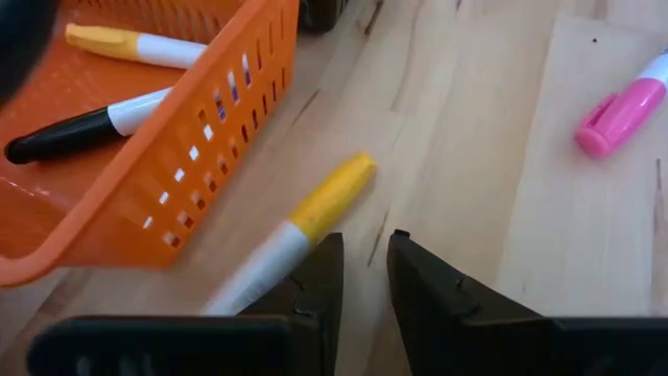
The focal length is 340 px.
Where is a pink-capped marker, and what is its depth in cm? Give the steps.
Pixel: (618, 116)
Edge pixels: (620, 94), (644, 121)
Apparent size = sqrt((644 - 620)^2 + (121 - 94)^2) = 36 px
Real size ≈ 1.3 cm
Depth = focal length * real size / apparent size = 340 * 1.3 / 36 = 12.3 cm
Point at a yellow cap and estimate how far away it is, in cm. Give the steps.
Pixel: (320, 209)
Edge pixels: (301, 231), (368, 156)
Apparent size = sqrt((368 - 301)^2 + (231 - 156)^2) = 101 px
Real size ≈ 3.5 cm
Depth = focal length * real size / apparent size = 340 * 3.5 / 101 = 11.8 cm
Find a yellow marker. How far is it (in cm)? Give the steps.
Pixel: (126, 45)
Edge pixels: (132, 59), (136, 32)
Apparent size = sqrt((136 - 132)^2 + (59 - 32)^2) = 27 px
Real size ≈ 1.2 cm
Depth = focal length * real size / apparent size = 340 * 1.2 / 27 = 15.1 cm
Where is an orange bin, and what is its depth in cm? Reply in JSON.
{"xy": [105, 208], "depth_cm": 7.1}
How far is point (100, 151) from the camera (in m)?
0.135
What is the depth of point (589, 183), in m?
0.117
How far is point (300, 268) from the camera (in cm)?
7.9
